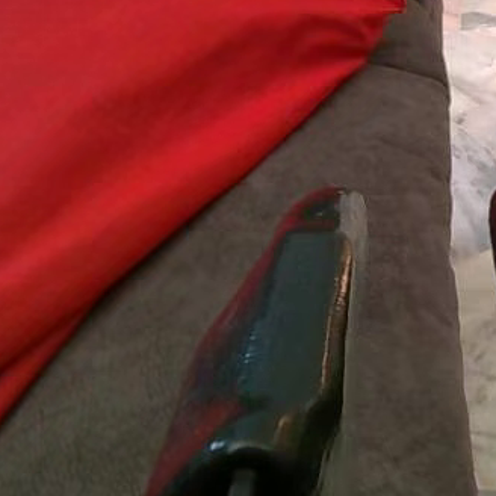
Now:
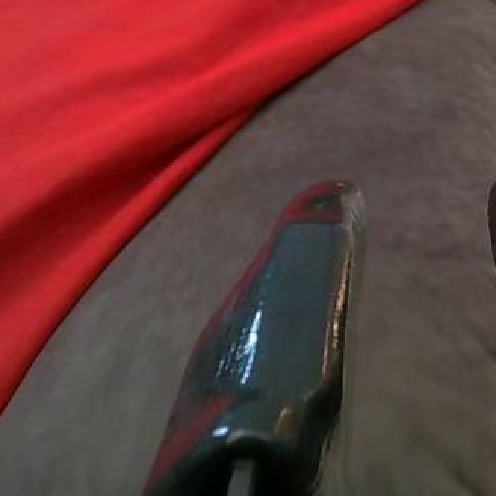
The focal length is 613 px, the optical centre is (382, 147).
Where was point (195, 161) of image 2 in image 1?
out of view
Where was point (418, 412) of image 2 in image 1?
out of view
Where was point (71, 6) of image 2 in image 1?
out of view
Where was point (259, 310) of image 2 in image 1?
on the gripper
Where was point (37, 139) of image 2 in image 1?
out of view
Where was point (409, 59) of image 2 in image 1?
hidden
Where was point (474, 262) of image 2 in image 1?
out of view
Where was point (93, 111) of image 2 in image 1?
out of view
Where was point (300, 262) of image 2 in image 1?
on the gripper
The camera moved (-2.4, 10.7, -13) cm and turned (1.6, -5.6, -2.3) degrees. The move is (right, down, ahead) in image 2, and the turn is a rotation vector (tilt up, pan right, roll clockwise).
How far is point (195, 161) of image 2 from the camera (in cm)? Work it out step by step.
Match in image 1: out of view, so can't triangulate
Estimated depth ≈ 38.7 cm
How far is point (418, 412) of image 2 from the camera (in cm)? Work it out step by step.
Match in image 1: out of view, so can't triangulate
Estimated depth ≈ 24.2 cm
